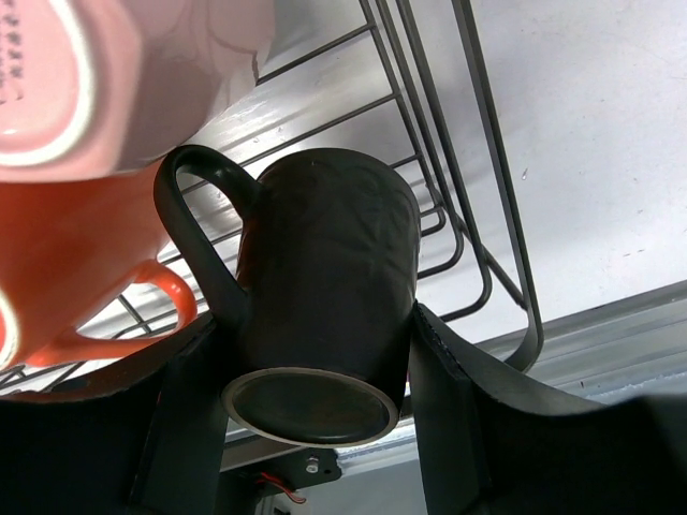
Can you tell if pixel column 674, row 165 is closer to the camera than pixel column 307, row 264? Reply YES or NO. -> NO
pixel column 219, row 84 further from lens than pixel column 478, row 457
Reply YES or NO. -> YES
Range to pixel column 237, row 34 (mm)? Leave out the unit. -> 120
Find the distance between pixel column 462, row 371 and the camera. Use mm. Leave out the unit. -> 86
how about pixel column 141, row 223, is it farther than 300 mm from the camera
Reply YES or NO. -> NO
dist pixel column 219, row 84 to pixel column 141, row 223 (mm)? Leave out the unit. -> 92
